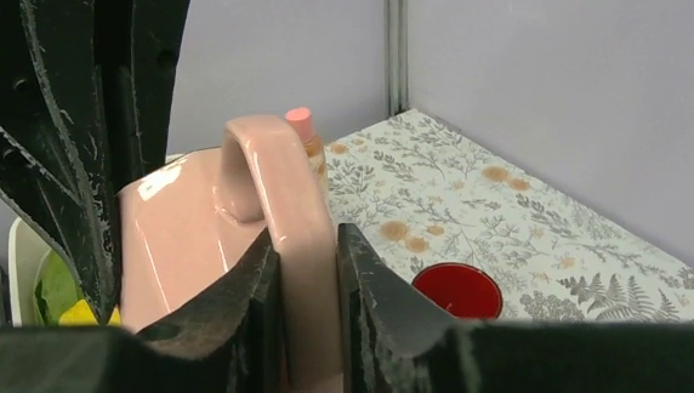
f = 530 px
How far is pixel (501, 134) from where the picture was taken? Tell me briefly.

841 millimetres, roughly.

Distance from pixel (384, 209) to pixel (232, 319)? Tell me briefly.

I get 695 millimetres.

Straight-line distance, pixel (646, 248) to pixel (470, 152)? Tell me briefly.

It comes to 291 millimetres.

Please give distance of pixel (18, 283) from pixel (501, 134). Tell me briefly.

It's about 699 millimetres.

Find the distance between pixel (596, 285) and the camera. Tell me briefly.

Its depth is about 640 millimetres.

Please report how much more distance separates the camera from pixel (384, 209) than from pixel (18, 283). Tell me briefly.

Just about 201 millimetres.

Pixel (646, 248) is how far from the camera? Tell me briefly.

It's 682 millimetres away.

